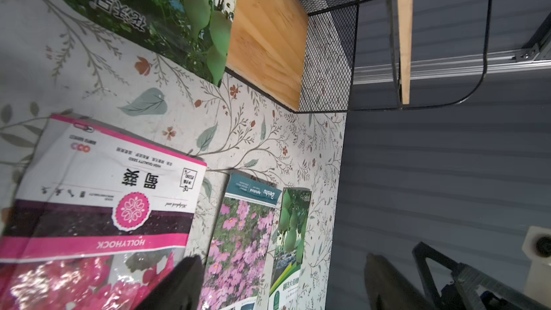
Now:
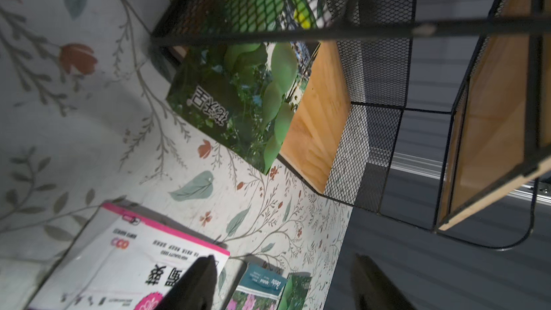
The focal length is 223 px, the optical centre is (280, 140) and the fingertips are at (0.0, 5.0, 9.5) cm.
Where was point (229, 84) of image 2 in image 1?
out of view
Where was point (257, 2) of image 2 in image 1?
out of view
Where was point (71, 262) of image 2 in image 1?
[39, 162]
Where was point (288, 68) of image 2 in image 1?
out of view
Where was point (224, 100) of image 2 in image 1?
[135, 4]
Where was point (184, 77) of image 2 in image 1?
out of view
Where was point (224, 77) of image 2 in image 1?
out of view
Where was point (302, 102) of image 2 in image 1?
[239, 11]
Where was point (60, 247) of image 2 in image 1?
[24, 152]
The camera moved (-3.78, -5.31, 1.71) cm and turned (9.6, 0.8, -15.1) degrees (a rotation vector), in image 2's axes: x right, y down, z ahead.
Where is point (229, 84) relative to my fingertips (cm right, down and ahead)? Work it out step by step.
In image 1: out of view, so can't triangulate
Depth by eye: about 13.3 cm
Right of the camera: about -3.0 cm
Down from the camera: about -3.1 cm
Offset = (right, down, depth) - fingertips = (-3.0, -3.1, 13.3) - (0.0, 5.0, 9.5) = (-3.0, -8.1, 3.8) cm
If I closed now, would that point be between the fingertips? no
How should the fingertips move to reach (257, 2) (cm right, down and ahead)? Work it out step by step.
In image 1: out of view, so can't triangulate
Depth by eye: about 14.0 cm
Right of the camera: about -1.5 cm
Down from the camera: about -8.1 cm
Offset = (right, down, depth) - fingertips = (-1.5, -8.1, 14.0) - (0.0, 5.0, 9.5) = (-1.5, -13.1, 4.5) cm
If I closed now, would that point be between the fingertips? no
